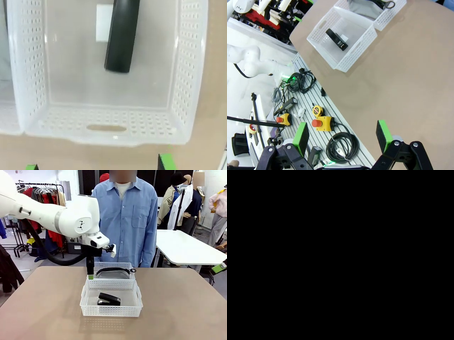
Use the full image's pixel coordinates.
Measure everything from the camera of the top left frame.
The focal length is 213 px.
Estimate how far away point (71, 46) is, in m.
0.292
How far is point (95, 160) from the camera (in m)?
0.365
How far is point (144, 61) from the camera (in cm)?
28.5
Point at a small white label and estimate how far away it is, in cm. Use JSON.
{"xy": [103, 22], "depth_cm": 27.3}
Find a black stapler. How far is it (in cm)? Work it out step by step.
Position in the image: (122, 27)
Edges: (110, 25), (136, 29)
Apparent size = √((136 − 110)² + (29 − 25)²) = 26 px
Real size ≈ 2.9 cm
Depth = focal length × real size / apparent size = 213 × 2.9 / 26 = 23.8 cm
